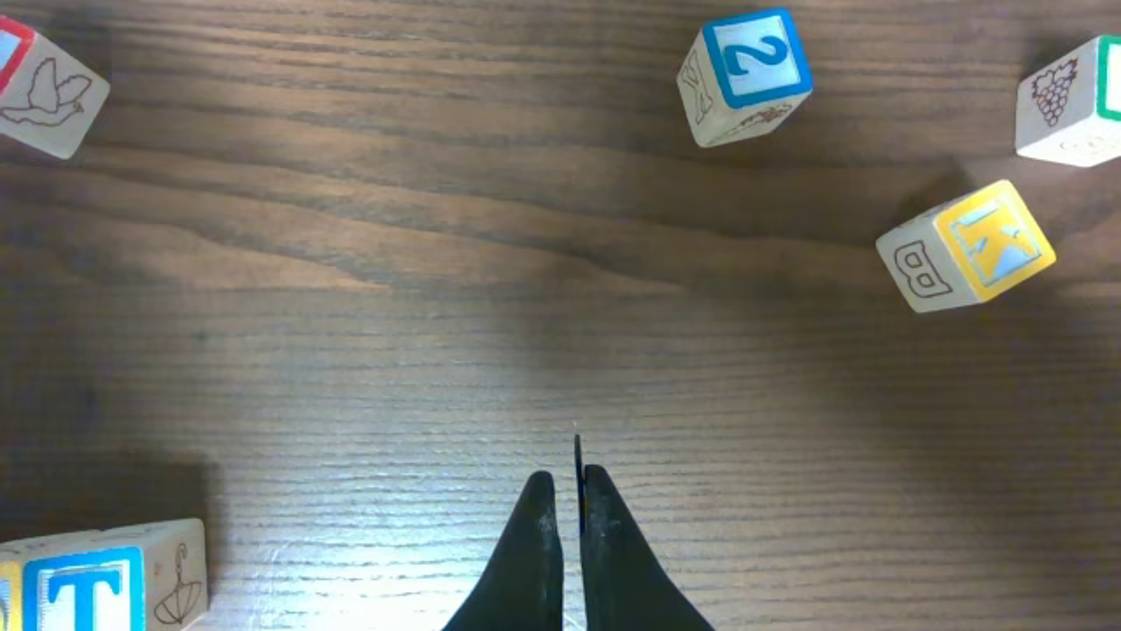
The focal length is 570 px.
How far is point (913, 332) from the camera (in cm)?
20.0
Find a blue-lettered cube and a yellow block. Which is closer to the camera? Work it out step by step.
Blue-lettered cube: at (123, 579), depth ~ 14.8 cm
Yellow block: at (1002, 253), depth ~ 17.2 cm
Compare the depths: 14.8 < 17.2
Answer: blue-lettered cube
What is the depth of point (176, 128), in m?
0.193
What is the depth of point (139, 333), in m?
0.185
